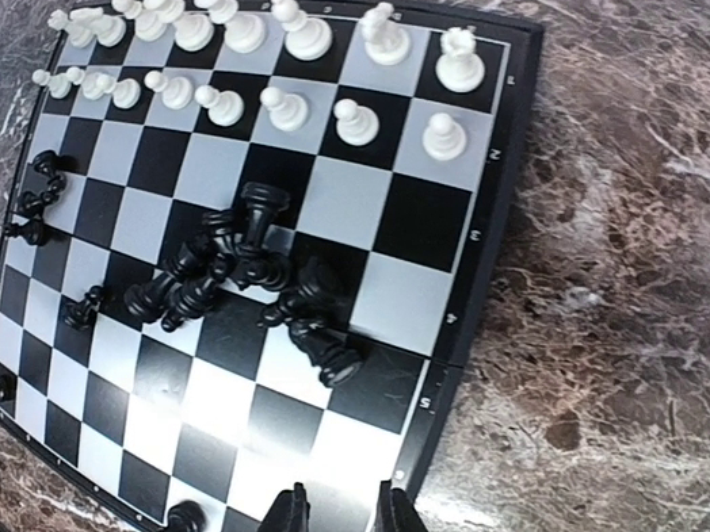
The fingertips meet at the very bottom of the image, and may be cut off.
Does the tiny white plastic chessmen lie closer than 300 millimeters to the tips of the claw? Yes or no?

Yes.

